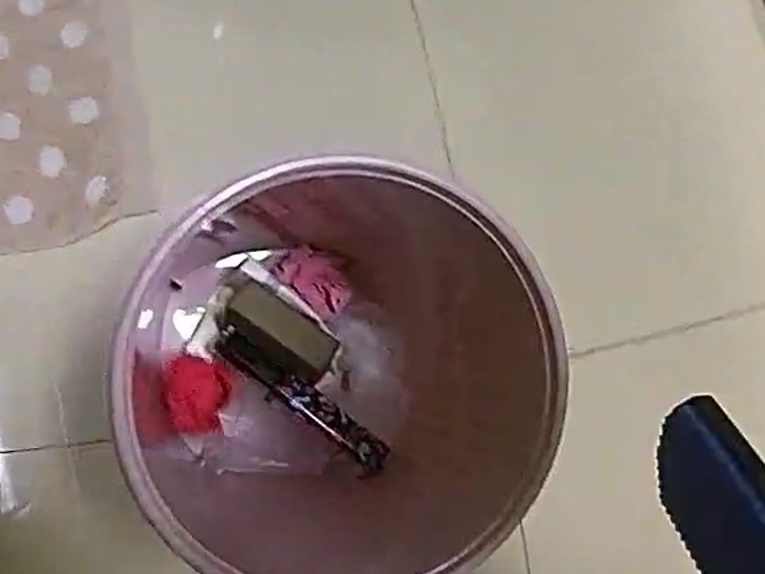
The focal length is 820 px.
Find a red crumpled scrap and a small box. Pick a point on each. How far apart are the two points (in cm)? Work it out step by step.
Red crumpled scrap: at (195, 394), depth ≈ 49.5 cm
Small box: at (281, 332), depth ≈ 50.2 cm
Gap across the image ≈ 6.7 cm
Depth gap = 50.2 − 49.5 = 0.7 cm
Straight-line distance = √(gap across the image² + depth gap²) = √(6.7² + 0.7²) = 6.7 cm
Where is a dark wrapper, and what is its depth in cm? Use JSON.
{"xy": [321, 418], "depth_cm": 51.5}
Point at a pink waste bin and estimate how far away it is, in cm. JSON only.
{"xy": [527, 338], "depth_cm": 39.0}
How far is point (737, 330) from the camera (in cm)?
74.5
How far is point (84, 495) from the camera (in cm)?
57.7
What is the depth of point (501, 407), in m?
0.413
